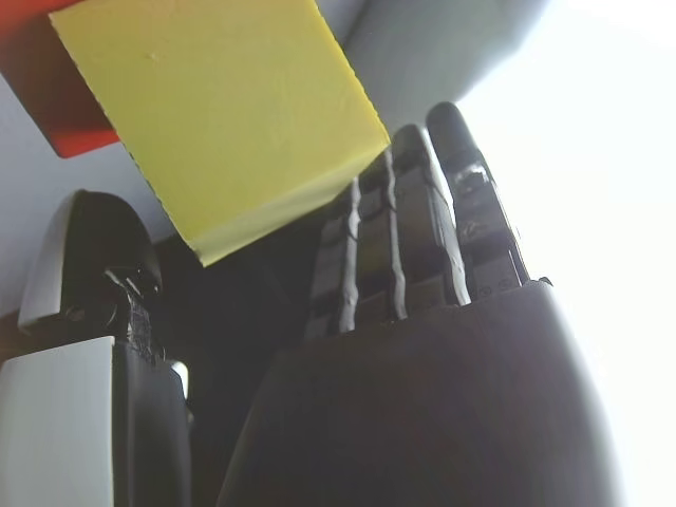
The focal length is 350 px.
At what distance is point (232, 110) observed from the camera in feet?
0.28

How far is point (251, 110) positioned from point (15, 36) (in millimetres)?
57

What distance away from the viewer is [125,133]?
8.0cm

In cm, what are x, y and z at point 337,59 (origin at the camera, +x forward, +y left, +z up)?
(9.0, 0.6, 5.4)

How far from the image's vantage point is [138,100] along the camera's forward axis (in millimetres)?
81

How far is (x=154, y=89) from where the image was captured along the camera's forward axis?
8.2 cm

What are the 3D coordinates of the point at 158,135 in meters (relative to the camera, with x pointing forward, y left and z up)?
(0.082, 0.048, 0.032)

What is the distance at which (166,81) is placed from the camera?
3.25 inches

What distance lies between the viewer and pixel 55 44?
85 mm

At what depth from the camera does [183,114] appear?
0.08 metres

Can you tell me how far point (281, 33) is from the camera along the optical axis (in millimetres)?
88

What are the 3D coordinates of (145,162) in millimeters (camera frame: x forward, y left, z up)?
(81, 51, 25)

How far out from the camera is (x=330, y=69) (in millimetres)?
90
